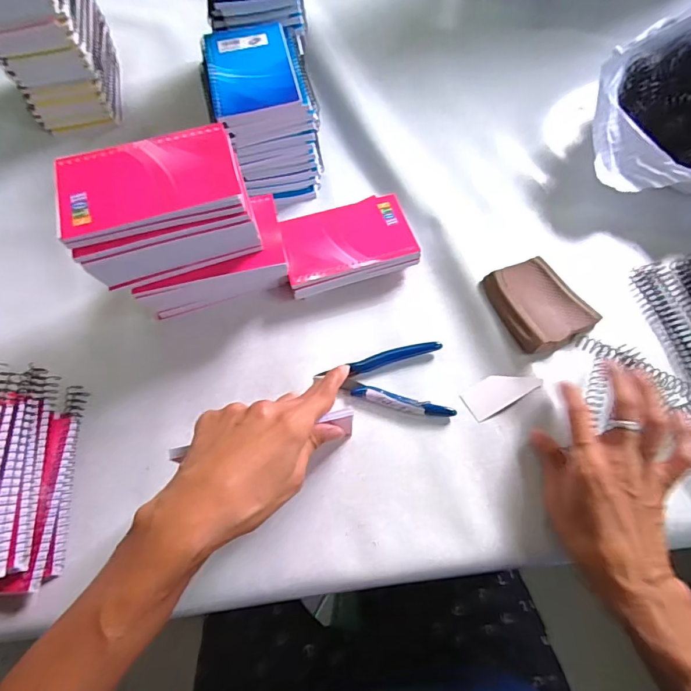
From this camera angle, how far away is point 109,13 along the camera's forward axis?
26.74 inches

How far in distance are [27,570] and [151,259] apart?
25.4cm

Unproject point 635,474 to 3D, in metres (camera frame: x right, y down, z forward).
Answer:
(0.204, 0.091, 0.311)

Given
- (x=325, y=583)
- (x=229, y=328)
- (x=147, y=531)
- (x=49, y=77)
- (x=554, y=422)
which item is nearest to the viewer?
(x=147, y=531)

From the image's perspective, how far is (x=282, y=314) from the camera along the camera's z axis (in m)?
0.45

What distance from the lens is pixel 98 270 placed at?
34.5 cm

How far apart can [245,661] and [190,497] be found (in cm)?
34.0

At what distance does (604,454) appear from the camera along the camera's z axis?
316 mm

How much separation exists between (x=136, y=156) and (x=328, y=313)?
0.21m

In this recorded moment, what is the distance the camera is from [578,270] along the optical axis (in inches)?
17.82

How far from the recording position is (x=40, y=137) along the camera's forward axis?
57.4 cm

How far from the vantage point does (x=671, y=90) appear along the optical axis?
48.3cm

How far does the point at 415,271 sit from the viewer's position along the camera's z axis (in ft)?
1.53

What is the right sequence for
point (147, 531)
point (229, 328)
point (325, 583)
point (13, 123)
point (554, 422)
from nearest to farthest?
point (147, 531), point (325, 583), point (554, 422), point (229, 328), point (13, 123)

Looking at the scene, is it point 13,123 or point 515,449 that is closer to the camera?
point 515,449

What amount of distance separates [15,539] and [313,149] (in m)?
0.44

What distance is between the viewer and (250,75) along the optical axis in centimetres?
43.8

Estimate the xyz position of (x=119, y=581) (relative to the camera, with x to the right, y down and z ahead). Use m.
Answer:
(-0.119, 0.124, 0.232)

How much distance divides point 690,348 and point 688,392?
52 mm

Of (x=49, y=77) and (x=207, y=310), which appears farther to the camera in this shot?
(x=49, y=77)

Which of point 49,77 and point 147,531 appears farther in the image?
point 49,77

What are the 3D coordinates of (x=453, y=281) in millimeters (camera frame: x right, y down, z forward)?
(111, -65, 452)

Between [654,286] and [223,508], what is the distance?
1.494ft
